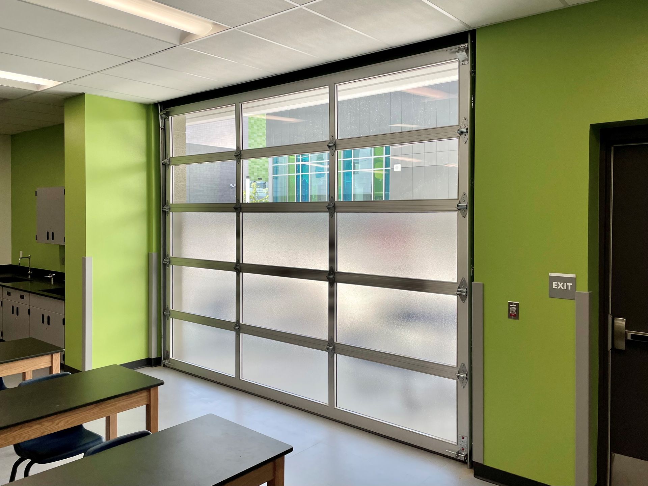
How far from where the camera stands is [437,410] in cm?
371

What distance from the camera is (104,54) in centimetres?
388

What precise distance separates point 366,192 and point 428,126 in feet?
2.39

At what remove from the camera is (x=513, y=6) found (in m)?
2.93

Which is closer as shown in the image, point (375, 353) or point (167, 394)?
point (375, 353)

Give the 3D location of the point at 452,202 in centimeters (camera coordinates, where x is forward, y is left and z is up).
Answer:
(357, -93, 29)

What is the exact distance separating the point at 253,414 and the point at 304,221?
1.79 meters

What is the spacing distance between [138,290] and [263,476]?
13.4 ft

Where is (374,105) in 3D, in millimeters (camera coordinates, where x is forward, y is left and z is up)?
(4008, -408, 1117)

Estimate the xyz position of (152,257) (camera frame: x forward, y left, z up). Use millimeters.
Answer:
(5785, 2013, -169)

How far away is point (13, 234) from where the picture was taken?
308 inches

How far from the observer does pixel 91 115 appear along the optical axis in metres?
5.23

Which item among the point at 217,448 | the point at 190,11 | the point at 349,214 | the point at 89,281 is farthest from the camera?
the point at 89,281

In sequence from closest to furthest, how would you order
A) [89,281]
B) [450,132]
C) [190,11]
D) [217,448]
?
[217,448], [190,11], [450,132], [89,281]

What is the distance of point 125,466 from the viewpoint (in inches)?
79.5

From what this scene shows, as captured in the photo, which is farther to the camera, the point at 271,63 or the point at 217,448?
the point at 271,63

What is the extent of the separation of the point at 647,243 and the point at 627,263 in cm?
17

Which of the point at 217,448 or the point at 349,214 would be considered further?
the point at 349,214

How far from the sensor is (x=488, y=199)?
3.32 metres

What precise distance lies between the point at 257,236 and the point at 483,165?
2.41 meters

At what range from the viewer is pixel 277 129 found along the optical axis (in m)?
4.72

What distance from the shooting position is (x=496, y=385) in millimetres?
3309

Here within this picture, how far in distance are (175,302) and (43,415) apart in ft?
10.8
